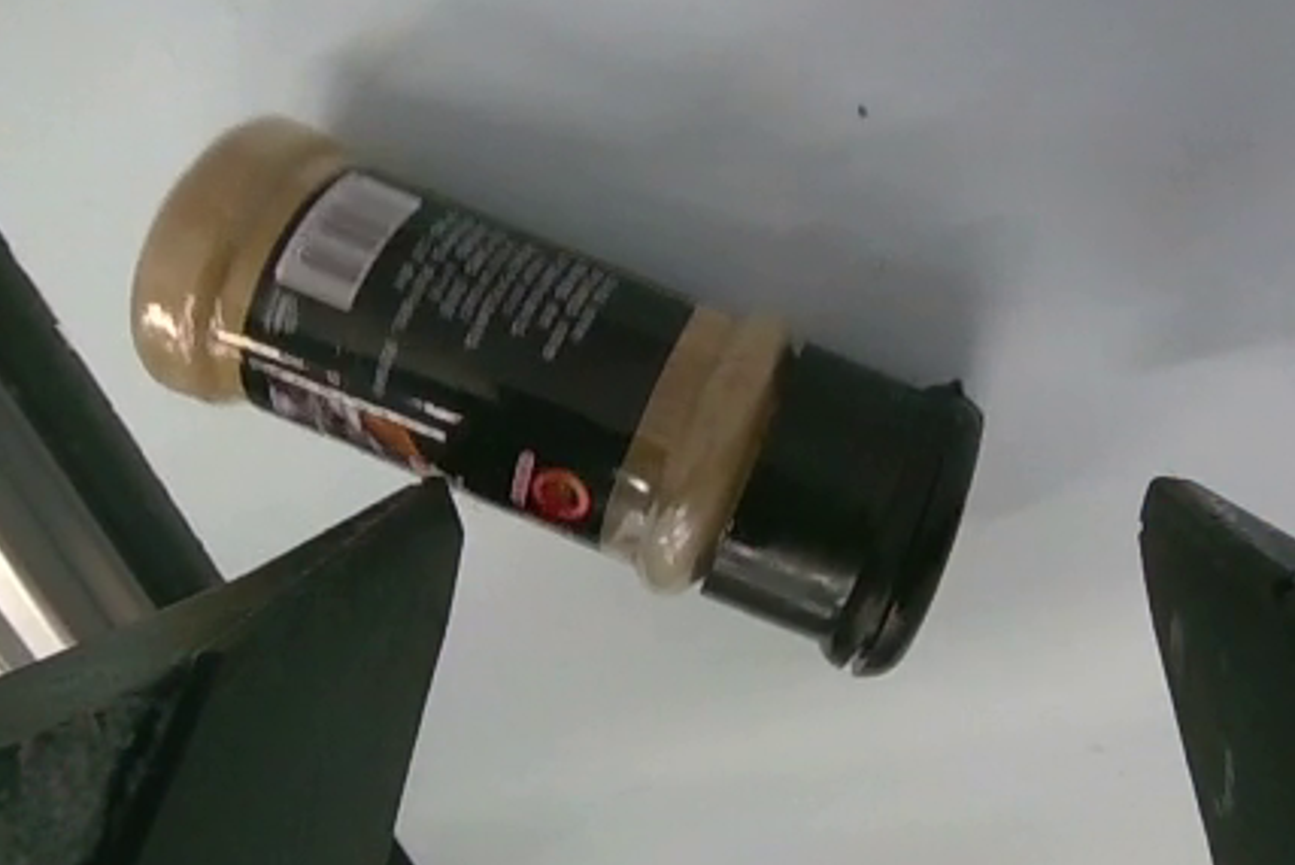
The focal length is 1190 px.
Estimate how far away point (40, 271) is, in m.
0.196
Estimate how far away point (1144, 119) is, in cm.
15.5
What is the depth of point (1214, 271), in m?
0.162
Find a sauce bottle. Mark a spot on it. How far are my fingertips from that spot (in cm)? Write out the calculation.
Where the fingertips would meet: pixel (793, 508), depth ≈ 14.9 cm
Sauce bottle: pixel (759, 471), depth ≈ 14.5 cm
Ahead = object depth - fingertip depth = 14.5 - 14.9 = -0.4 cm
Right of the fingertips ≈ -0.4 cm
Down from the fingertips ≈ -0.5 cm
Distance = √(ahead² + right² + down²) = √((-0.4)² + (-0.4)² + (-0.5)²) = 0.8 cm
